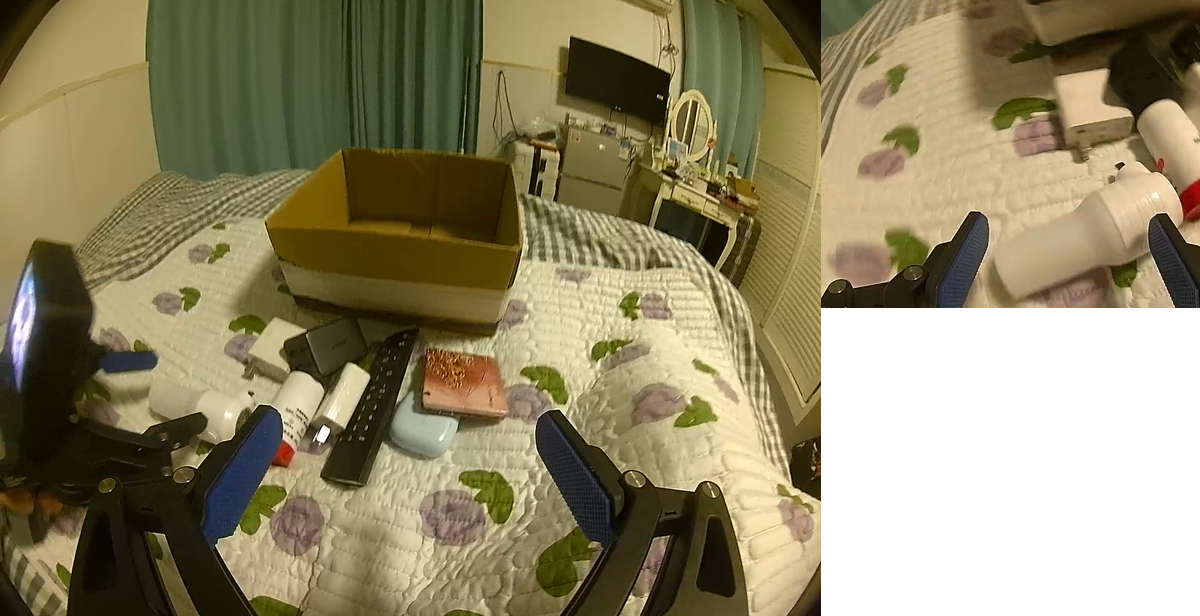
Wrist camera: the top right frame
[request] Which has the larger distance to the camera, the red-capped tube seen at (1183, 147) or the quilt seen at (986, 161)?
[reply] The quilt
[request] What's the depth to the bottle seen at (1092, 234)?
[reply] Approximately 12.0 cm
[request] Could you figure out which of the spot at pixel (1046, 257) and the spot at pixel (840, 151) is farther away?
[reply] The spot at pixel (840, 151)
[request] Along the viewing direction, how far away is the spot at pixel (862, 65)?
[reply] Approximately 33.7 cm
